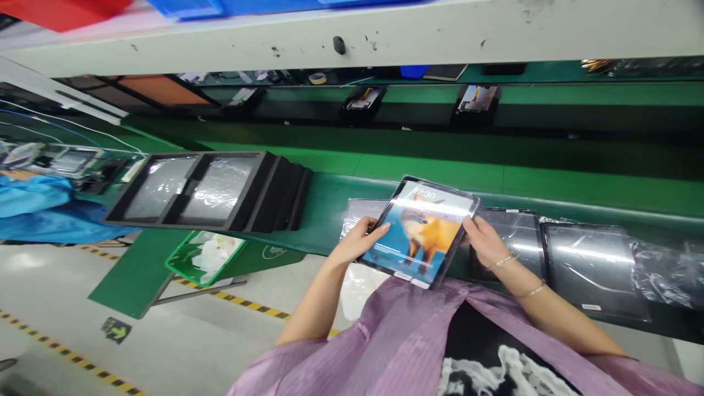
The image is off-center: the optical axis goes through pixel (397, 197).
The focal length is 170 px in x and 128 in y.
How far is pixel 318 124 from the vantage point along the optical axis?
2.479 ft

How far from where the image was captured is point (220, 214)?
45.9 cm

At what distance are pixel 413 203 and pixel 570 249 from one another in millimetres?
425

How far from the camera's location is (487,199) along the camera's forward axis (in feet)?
1.690

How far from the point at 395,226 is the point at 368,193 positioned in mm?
289

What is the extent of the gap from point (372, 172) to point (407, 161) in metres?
0.134

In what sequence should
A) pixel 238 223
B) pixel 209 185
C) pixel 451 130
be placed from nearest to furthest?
pixel 238 223 < pixel 209 185 < pixel 451 130

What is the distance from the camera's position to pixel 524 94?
2.117 ft

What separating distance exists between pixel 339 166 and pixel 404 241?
472 millimetres

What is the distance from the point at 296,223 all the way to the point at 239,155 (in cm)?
31.1

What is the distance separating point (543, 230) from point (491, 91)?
0.684 m

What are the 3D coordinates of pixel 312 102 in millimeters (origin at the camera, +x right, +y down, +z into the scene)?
(-392, -583, 805)

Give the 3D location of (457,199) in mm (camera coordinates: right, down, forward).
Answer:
(115, 4, 335)

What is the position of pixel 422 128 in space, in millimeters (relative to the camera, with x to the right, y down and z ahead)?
(92, -346, 661)

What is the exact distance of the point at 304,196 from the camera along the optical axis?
61.9 centimetres

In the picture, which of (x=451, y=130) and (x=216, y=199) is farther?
(x=451, y=130)

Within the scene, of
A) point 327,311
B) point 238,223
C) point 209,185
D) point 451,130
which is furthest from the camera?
point 451,130

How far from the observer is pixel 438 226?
32.9 centimetres

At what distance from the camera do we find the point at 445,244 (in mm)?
323

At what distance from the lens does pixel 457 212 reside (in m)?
0.331

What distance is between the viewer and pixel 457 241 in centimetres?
32.3

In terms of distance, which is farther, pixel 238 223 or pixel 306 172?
pixel 306 172
